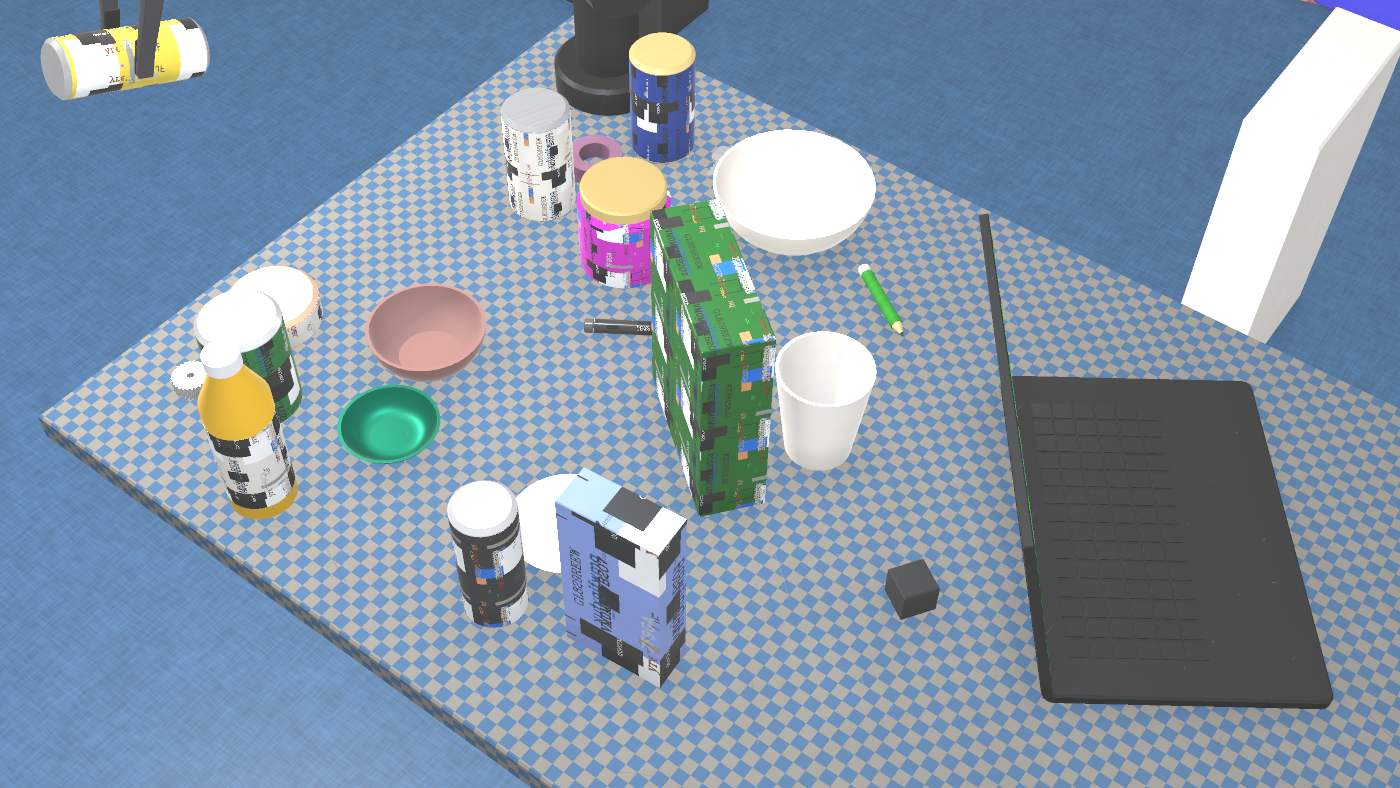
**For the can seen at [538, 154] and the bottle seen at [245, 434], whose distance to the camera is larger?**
The can

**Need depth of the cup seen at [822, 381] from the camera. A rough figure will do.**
143 centimetres

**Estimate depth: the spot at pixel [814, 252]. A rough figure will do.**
157 centimetres

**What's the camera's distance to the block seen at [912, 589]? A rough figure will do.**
131 centimetres

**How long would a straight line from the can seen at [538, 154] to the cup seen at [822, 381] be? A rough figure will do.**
36 centimetres

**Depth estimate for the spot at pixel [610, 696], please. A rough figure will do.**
128 centimetres

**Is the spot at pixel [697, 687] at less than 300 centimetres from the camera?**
Yes

